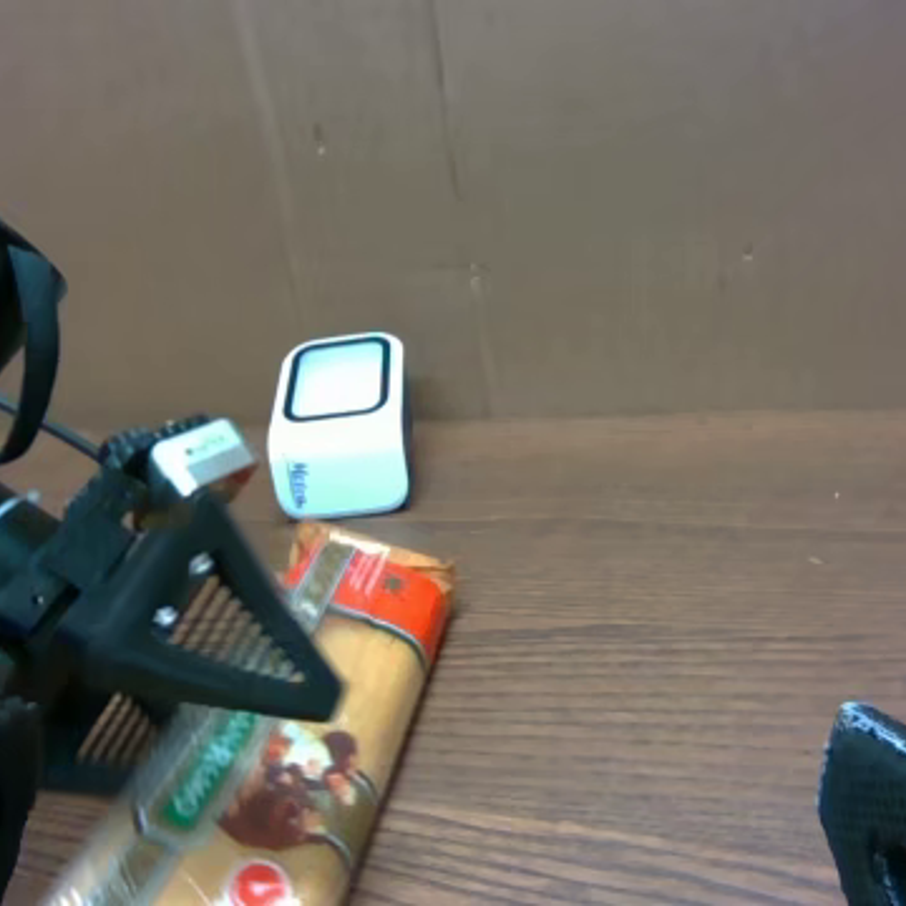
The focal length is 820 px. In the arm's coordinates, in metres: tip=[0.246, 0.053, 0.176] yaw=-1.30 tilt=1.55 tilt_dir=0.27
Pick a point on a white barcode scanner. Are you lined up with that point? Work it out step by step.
White barcode scanner: at (343, 429)
Where the gripper would land if lowered straight down: below the image
Offset right in the image ~ -0.076 m
Offset up in the image ~ 0.414 m
Image right, in the arm's axes = (cos(yaw), sin(yaw)) = (cos(-1.30), sin(-1.30)) = (0.267, -0.964)
Image up, in the arm's axes = (-sin(yaw), cos(yaw)) = (0.964, 0.267)
Move = offset right * image right + offset up * image up = -0.076 * (0.267, -0.964) + 0.414 * (0.964, 0.267) = (0.379, 0.184) m
New position = tip + move = (0.246, 0.053) + (0.379, 0.184) = (0.625, 0.237) m
Length of the move = sqrt(0.379**2 + 0.184**2) = 0.421 m
Lined up (within 0.02 m)? 0.421 >= 0.02, so no
